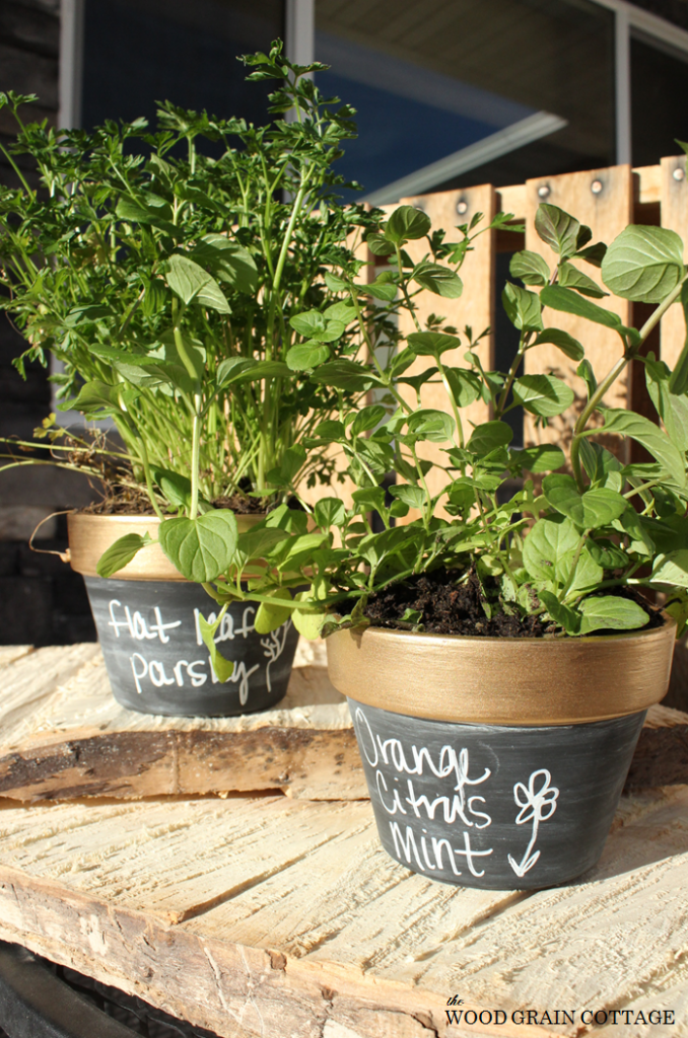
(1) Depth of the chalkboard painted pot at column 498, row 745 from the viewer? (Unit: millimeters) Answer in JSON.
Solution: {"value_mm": 432}
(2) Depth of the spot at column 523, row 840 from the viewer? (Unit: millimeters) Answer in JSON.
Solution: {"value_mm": 446}
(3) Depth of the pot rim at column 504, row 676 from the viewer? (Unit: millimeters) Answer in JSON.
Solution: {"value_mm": 417}
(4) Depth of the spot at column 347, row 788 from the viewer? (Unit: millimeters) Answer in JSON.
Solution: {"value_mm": 597}
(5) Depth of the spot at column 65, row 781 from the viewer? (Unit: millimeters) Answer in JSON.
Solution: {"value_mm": 581}
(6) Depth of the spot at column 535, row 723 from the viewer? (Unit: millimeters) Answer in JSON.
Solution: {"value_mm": 423}
